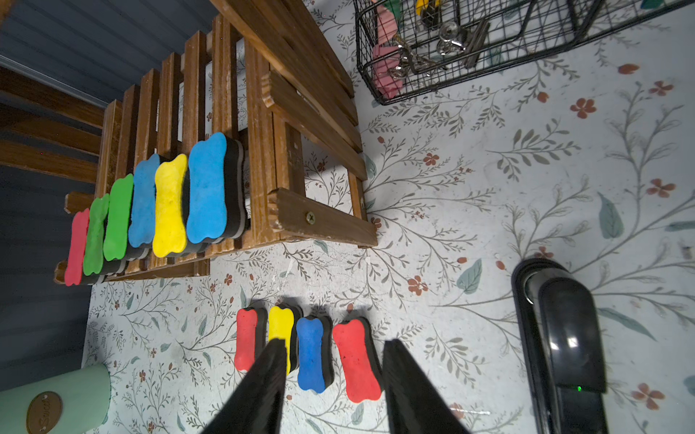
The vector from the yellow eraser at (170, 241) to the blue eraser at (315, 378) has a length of 8 in.
